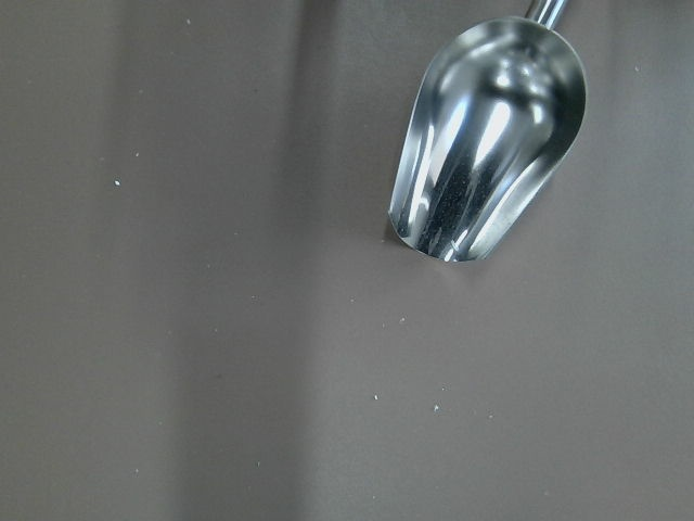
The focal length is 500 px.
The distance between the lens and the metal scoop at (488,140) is 310 mm.
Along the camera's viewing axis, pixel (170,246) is 336 mm out.
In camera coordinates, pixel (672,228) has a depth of 328 mm.
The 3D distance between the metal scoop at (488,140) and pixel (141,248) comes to 237 mm.
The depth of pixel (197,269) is 336 mm.
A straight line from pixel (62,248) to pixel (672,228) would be 406 mm long.
